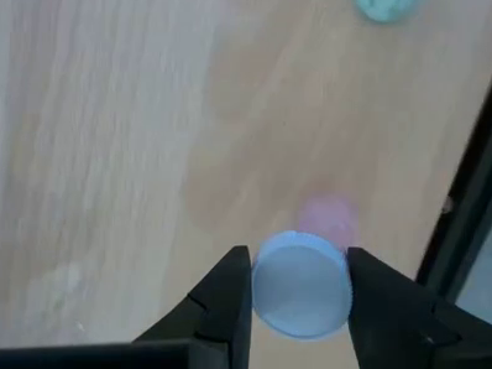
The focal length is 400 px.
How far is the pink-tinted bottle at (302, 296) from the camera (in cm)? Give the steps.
Real span ≈ 2.6 cm
Edge pixels: (302, 233), (302, 338)
Apparent span = 338 - 233 = 105 px
Distance = focal length * real span / apparent span = 400 * 2.6 / 105 = 9.9 cm
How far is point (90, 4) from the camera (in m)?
0.159
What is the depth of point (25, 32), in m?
0.165
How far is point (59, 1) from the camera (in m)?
0.160
